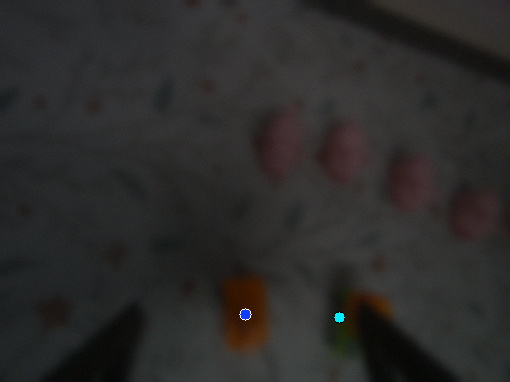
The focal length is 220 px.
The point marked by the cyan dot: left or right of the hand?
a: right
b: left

a: right

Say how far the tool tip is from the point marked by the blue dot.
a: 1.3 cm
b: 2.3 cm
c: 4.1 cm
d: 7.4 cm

c: 4.1 cm

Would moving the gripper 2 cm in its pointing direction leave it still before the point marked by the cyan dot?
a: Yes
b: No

a: Yes

